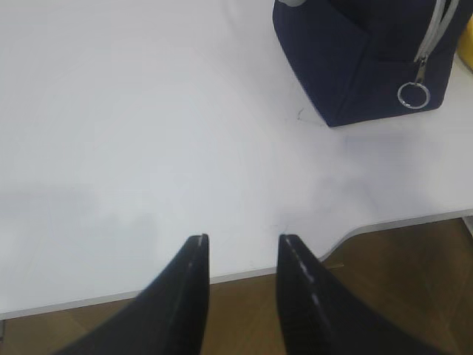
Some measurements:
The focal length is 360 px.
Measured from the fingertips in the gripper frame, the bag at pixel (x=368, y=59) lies 5 in right, 2 in up and 10 in forward.
